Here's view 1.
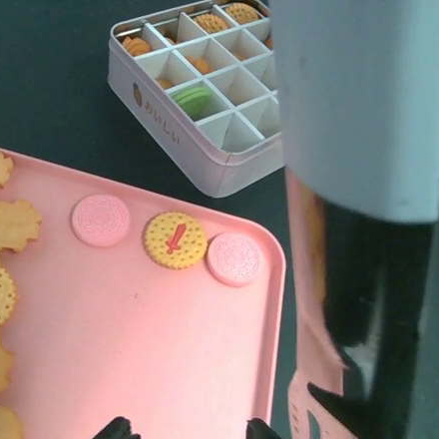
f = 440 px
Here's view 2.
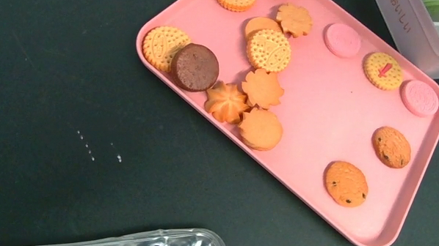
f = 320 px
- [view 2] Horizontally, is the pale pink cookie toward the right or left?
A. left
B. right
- B
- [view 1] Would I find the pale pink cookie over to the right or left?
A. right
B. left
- B
